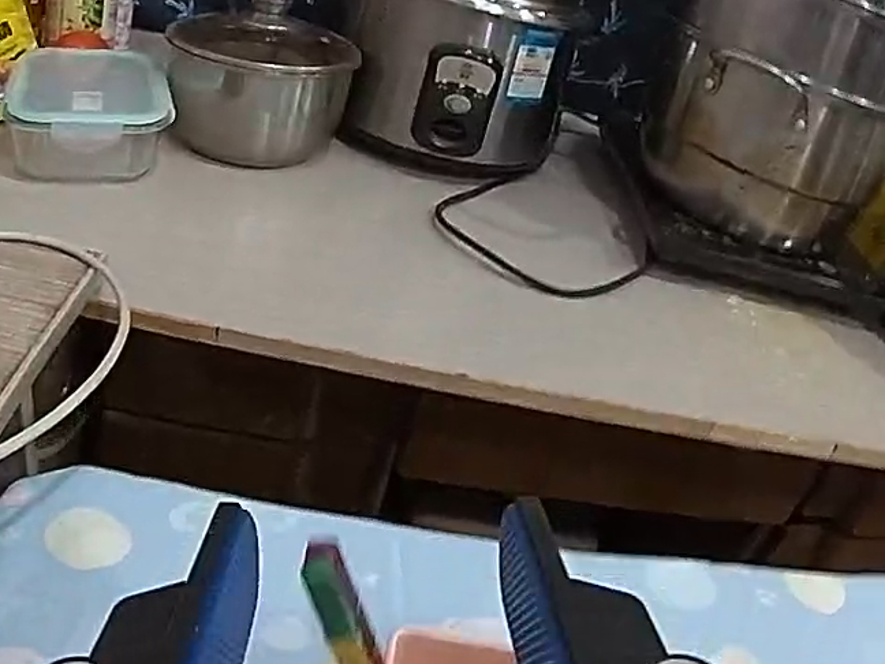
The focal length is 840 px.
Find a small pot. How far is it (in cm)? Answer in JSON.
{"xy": [258, 79], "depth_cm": 72.5}
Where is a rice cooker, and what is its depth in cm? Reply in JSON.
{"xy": [463, 52], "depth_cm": 75.5}
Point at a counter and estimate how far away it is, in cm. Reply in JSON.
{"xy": [374, 264], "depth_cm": 66.6}
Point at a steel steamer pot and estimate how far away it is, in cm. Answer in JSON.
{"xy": [798, 86], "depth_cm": 64.7}
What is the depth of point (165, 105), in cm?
68.6
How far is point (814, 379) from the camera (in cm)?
65.3
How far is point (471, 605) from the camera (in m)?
0.435
